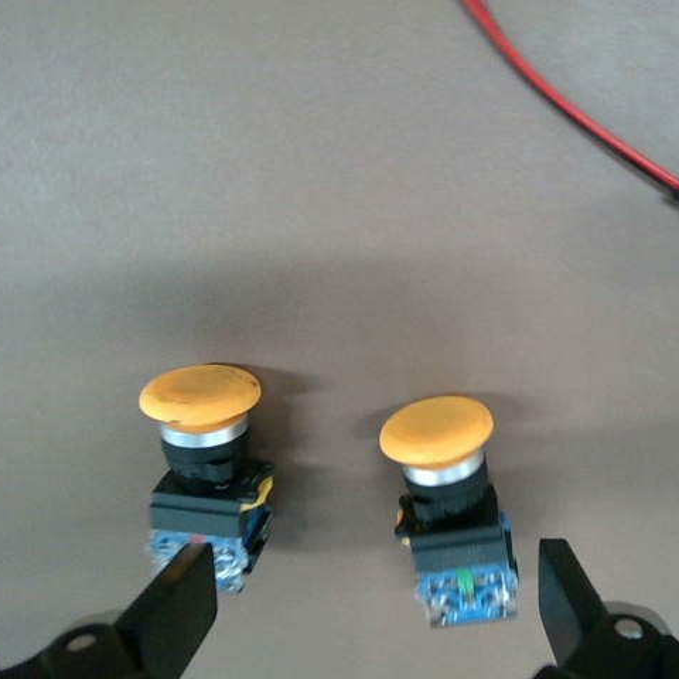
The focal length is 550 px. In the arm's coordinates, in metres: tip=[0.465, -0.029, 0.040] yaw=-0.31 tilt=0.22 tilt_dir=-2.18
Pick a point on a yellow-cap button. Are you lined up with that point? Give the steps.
Yellow-cap button: pixel (436, 432)
Going straight down, the gripper lands at: (396, 468)
Offset right in the picture ~ 0.016 m
Offset up in the picture ~ 0.027 m
Picture right, in the arm's axes = (cos(yaw), sin(yaw)) = (cos(-0.31), sin(-0.31)) = (0.952, -0.305)
Picture up, in the arm's axes = (-sin(yaw), cos(yaw)) = (0.305, 0.952)
Move = offset right * picture right + offset up * picture up = 0.016 * (0.952, -0.305) + 0.027 * (0.305, 0.952) = (0.023, 0.021) m
Goal = tip + move = (0.465, -0.029) + (0.023, 0.021) = (0.488, -0.008) m
Distance to move = sqrt(0.023**2 + 0.021**2) = 0.031 m
Lined up (within 0.02 m)? 0.031 >= 0.02, so no
